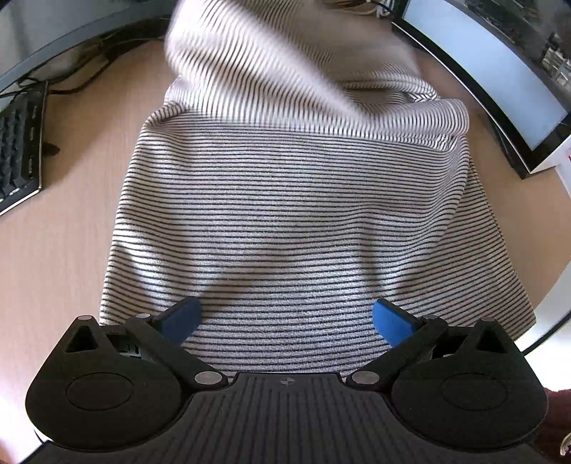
The estimated depth of point (294, 197) from the camera is 7 inches.
Between point (352, 153) and point (163, 115), the distance is 6 inches.
Point (296, 216) and point (148, 68) are 9 inches apart.
Of point (148, 68) and point (193, 252), the more distant from the viewpoint is point (148, 68).
From the viewpoint of this photo, point (306, 140) is 7 inches away.
The z-distance from the camera to point (296, 216) is 6 inches.
A string stretched from point (193, 252) to point (306, 140) would measure 4 inches.
The camera is separated from point (163, 115) by 7 inches.
